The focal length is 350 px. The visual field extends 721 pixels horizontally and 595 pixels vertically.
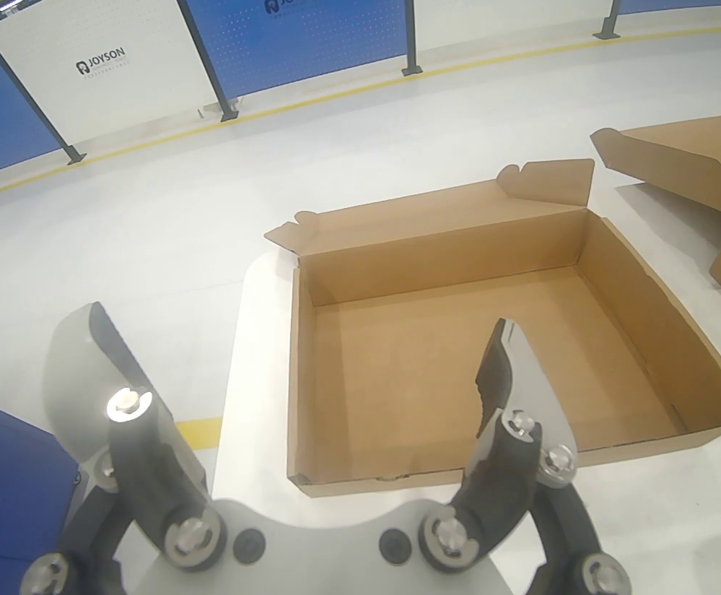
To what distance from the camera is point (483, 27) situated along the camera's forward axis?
8.562 feet

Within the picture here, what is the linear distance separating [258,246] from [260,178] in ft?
2.083

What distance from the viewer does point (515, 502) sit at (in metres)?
0.073

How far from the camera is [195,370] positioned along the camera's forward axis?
1.274 metres

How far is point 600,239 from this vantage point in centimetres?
36.1

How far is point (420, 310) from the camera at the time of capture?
39.6 centimetres

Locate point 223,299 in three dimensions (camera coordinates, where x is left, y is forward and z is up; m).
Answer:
(0.611, 1.490, -0.007)

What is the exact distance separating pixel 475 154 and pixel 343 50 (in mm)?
1529

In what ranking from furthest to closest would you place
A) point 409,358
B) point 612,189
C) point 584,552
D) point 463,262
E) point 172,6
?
point 172,6 → point 612,189 → point 463,262 → point 409,358 → point 584,552

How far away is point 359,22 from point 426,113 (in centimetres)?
92.6

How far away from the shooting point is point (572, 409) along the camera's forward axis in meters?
0.303

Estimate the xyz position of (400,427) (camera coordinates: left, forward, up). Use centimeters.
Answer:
(-3.6, 31.1, -11.7)

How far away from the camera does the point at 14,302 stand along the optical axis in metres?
1.691

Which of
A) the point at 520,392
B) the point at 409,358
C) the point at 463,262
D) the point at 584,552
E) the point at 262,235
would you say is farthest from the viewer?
the point at 262,235

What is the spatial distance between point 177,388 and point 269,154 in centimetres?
166.5

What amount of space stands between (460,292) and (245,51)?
9.769ft

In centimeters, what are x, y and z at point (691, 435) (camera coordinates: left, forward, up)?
(-22.0, 22.9, -9.1)

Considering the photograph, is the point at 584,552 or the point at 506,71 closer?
the point at 584,552

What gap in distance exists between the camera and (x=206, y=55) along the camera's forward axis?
8.161ft

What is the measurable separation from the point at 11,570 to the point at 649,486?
4.303 feet

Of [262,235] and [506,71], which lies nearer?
[262,235]

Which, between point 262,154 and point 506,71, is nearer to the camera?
point 262,154

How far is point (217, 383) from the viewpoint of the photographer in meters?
1.233
